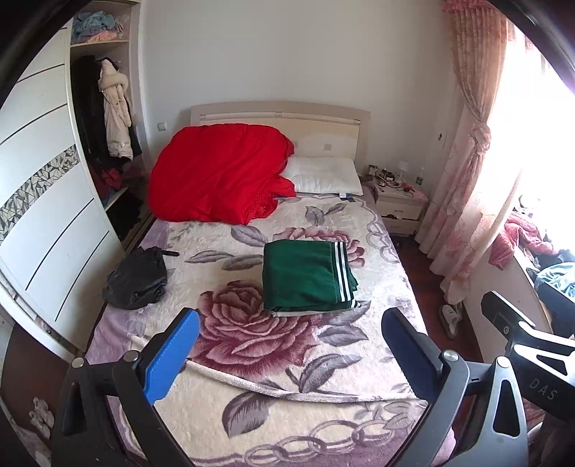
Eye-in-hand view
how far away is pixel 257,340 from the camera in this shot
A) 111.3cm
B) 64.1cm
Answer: B
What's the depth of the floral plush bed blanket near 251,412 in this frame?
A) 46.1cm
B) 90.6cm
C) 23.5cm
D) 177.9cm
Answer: A
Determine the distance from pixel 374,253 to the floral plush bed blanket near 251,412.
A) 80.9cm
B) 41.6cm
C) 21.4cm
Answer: A
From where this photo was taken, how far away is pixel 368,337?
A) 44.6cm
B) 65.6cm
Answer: B
